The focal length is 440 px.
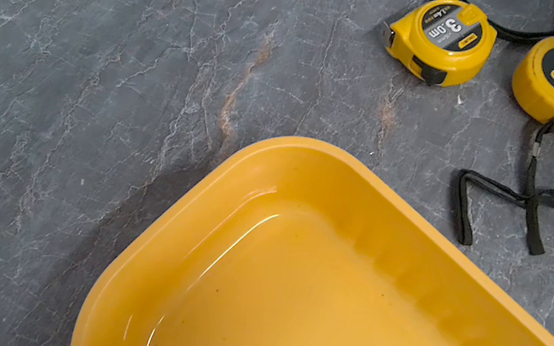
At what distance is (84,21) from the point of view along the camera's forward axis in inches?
13.19

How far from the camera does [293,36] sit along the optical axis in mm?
338

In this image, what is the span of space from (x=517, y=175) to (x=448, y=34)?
0.100m

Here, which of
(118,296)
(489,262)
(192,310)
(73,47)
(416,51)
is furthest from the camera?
(73,47)

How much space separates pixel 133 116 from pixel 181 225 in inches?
4.81

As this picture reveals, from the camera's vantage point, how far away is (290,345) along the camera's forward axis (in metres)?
0.244

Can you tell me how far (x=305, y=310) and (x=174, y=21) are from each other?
0.729 feet

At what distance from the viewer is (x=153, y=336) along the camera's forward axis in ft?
0.793

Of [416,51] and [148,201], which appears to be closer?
[148,201]

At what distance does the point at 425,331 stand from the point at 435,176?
3.76 inches

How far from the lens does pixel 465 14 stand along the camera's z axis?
309 mm

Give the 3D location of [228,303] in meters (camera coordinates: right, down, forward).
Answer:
(-0.028, 0.070, 0.251)

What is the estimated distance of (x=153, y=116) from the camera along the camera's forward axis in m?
0.305

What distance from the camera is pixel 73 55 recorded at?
32.2 cm

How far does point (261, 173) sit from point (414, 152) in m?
0.122

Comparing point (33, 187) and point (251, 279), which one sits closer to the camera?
point (251, 279)

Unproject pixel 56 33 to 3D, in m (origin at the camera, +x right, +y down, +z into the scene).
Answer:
(-0.165, -0.098, 0.330)

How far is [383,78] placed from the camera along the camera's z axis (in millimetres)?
326

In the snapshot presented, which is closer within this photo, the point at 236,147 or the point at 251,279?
the point at 251,279

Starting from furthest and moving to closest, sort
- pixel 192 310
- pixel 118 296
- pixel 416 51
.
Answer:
pixel 416 51 → pixel 192 310 → pixel 118 296

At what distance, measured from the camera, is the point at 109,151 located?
29.3 centimetres

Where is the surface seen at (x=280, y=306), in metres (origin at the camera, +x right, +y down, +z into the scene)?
(0.002, 0.072, 0.252)
